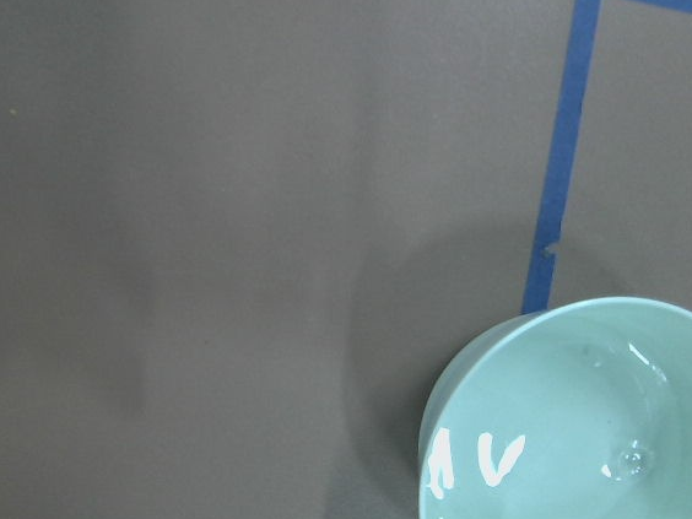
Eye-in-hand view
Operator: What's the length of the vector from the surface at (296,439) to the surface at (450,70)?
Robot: ~5.9 inches
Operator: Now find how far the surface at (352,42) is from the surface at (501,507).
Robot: ~7.2 inches
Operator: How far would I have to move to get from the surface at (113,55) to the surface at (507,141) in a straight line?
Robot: ~5.8 inches
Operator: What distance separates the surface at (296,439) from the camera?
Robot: ~8.4 inches
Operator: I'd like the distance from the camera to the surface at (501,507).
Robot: ~8.6 inches
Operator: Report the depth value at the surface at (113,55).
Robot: ~7.8 inches
